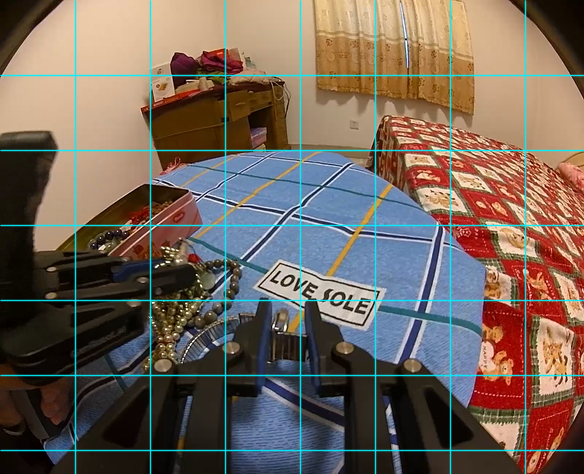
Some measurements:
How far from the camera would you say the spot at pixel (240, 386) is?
6.3 centimeters
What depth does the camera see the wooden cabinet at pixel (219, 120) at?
101.6 centimeters
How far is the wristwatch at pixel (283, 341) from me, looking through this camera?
10.5 centimeters
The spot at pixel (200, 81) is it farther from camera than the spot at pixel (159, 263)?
Yes
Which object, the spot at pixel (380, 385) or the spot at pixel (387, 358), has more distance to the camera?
The spot at pixel (387, 358)
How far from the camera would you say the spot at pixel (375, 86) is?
142.4 centimeters
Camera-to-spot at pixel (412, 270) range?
15.0 centimeters
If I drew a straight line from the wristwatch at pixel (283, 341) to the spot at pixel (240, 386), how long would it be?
4.4 centimeters
